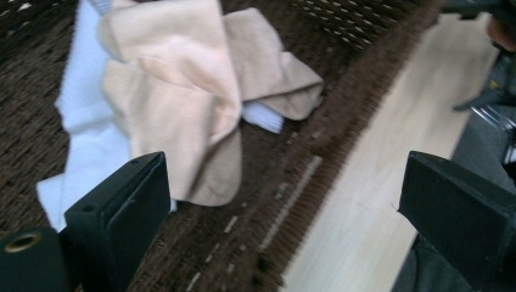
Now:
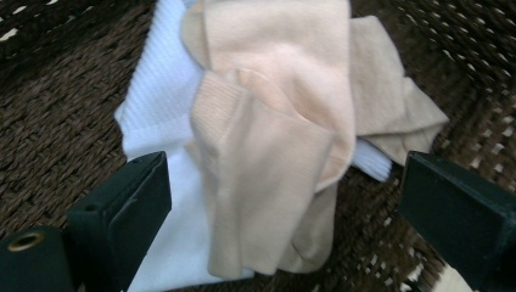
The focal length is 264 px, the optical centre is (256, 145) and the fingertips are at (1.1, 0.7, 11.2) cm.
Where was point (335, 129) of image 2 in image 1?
[223, 94]
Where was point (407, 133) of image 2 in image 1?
[287, 93]
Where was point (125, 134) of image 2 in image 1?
[64, 115]
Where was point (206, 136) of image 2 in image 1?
[114, 104]
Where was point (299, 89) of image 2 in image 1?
[192, 67]
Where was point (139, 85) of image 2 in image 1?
[70, 78]
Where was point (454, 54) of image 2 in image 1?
[332, 30]
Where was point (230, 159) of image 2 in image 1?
[134, 117]
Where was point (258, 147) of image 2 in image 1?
[157, 109]
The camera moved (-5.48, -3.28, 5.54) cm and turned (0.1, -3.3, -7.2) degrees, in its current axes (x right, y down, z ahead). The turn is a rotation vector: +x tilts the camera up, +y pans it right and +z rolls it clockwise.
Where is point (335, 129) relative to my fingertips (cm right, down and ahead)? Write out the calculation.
In image 1: (223, 94)
Lens distortion: small
With the camera's turn undone = (223, 94) rotated by (-0.1, 3.3, 7.2) degrees = (245, 92)
Disparity in x = 245 − 335 = -90 px
Pixels from centre = 245 − 256 = -11 px
Depth = (focal length × move right − pixels from centre × move ahead) / disparity = (264 × (-5.48) − (-11) × 5.54) / (-90) = (-1446.72 − (-60.94)) / (-90) = -1385.78 / (-90) = 15.4 cm
Right of the camera = (x − centre x) × depth / focal length = (335 − 256) × 15.4 / 264 = 4.6 cm
Down from the camera = (y − centre y) × depth / focal length = (129 − 145) × 15.4 / 264 = -0.9 cm
From the fingertips = (right, down, depth) − fingertips = (4.6, -0.9, 15.4) − (1.1, 0.7, 11.2) = (3.5, -1.6, 4.2) cm
Would the fingertips close on that exact spot? no
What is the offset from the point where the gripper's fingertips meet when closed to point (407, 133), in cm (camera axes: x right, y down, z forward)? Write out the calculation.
In image 1: (287, 93)
Lens distortion: small
With the camera's turn undone = (287, 93) rotated by (-0.1, 3.3, 7.2) degrees = (309, 98)
Disparity in x = 309 − 407 = -98 px
Pixels from centre = 309 − 256 = 53 px
Depth = (focal length × move right − pixels from centre × move ahead) / disparity = (264 × (-5.48) − 53 × 5.54) / (-98) = (-1446.72 − 293.62) / (-98) = -1740.34 / (-98) = 17.8 cm
Right of the camera = (x − centre x) × depth / focal length = (407 − 256) × 17.8 / 264 = 10.2 cm
Down from the camera = (y − centre y) × depth / focal length = (133 − 145) × 17.8 / 264 = -0.8 cm
From the fingertips = (right, down, depth) − fingertips = (10.2, -0.8, 17.8) − (1.1, 0.7, 11.2) = (9.1, -1.5, 6.6) cm
Would the fingertips close on that exact spot? no
